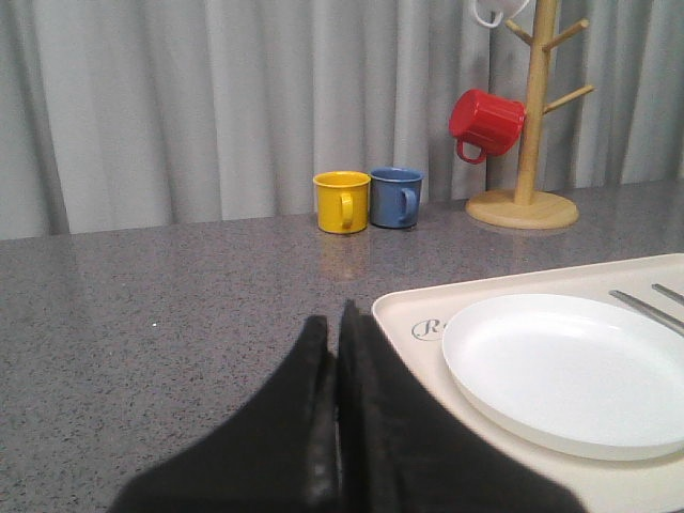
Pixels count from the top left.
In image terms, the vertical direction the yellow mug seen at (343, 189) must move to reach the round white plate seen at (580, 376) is down.
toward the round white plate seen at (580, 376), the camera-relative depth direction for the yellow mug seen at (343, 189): closer
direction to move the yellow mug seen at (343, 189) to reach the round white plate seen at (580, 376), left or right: right
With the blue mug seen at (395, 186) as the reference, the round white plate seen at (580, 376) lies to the right in the picture.
